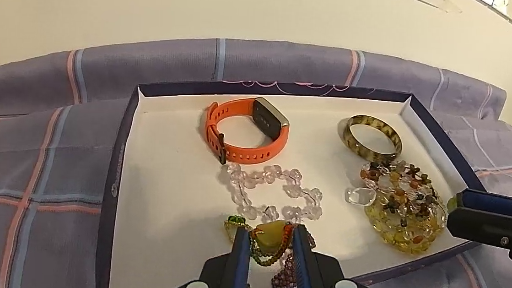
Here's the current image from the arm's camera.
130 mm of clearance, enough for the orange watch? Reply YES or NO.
YES

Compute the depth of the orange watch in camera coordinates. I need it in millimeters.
233

